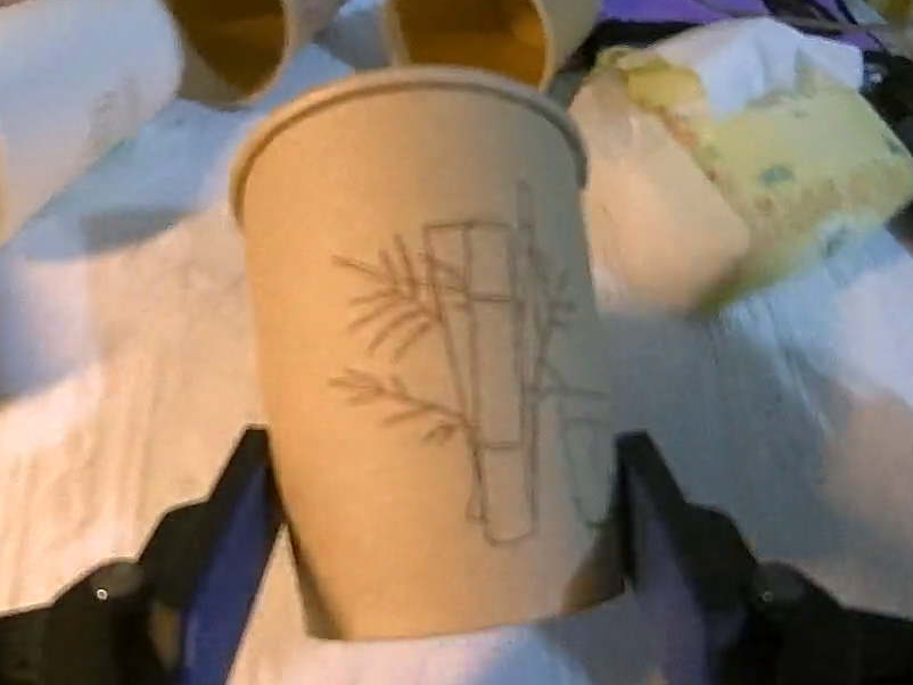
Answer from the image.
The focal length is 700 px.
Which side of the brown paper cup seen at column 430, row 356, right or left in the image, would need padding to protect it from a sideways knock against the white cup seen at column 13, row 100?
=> left
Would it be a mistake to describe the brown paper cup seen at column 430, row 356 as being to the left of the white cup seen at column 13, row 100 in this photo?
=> yes
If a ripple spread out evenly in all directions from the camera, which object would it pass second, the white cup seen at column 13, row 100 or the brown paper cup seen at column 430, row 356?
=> the white cup
